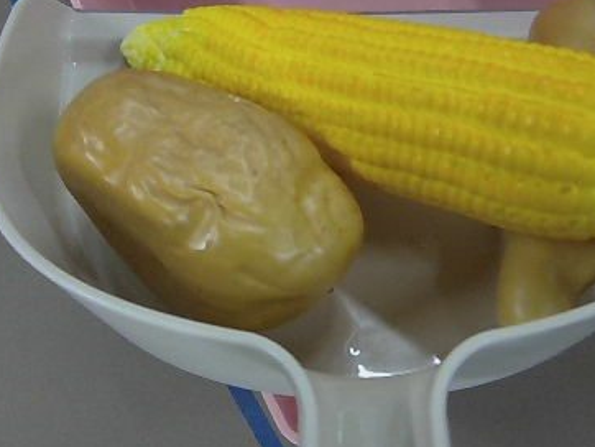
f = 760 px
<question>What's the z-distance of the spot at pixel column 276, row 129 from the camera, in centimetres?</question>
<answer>18.4 cm from the camera.</answer>
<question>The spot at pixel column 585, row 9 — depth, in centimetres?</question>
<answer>Around 20.3 cm.</answer>
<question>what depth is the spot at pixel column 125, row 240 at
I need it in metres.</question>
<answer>The depth is 0.184 m.</answer>
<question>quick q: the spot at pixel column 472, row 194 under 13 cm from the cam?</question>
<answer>Nope.</answer>
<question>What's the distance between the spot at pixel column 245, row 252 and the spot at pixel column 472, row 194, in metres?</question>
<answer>0.055 m</answer>
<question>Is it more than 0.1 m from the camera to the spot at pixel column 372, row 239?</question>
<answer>Yep.</answer>
